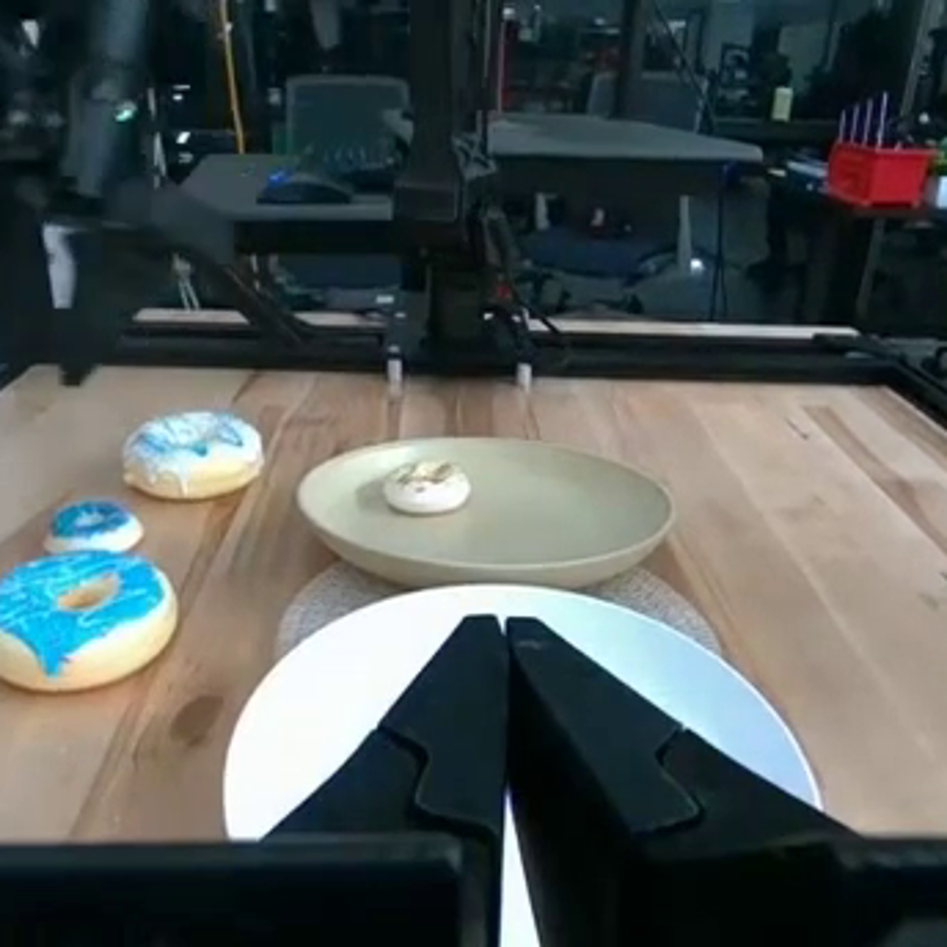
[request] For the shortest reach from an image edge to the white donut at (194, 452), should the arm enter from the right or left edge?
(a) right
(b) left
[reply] (b)
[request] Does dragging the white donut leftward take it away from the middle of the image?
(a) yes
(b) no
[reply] (a)
